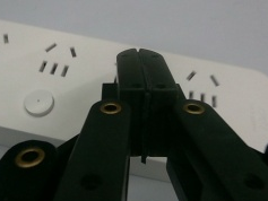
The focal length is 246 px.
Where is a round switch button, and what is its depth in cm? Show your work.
Location: (38, 102)
Endpoints: (24, 104), (53, 104)
Size in pixels = 53 - 24 = 29 px
Physical size ≈ 1.5 cm
Distance = focal length × physical size / size in pixels = 246 × 1.5 / 29 = 12.7 cm
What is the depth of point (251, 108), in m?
0.132
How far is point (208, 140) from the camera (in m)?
0.064
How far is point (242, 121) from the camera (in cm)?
12.7
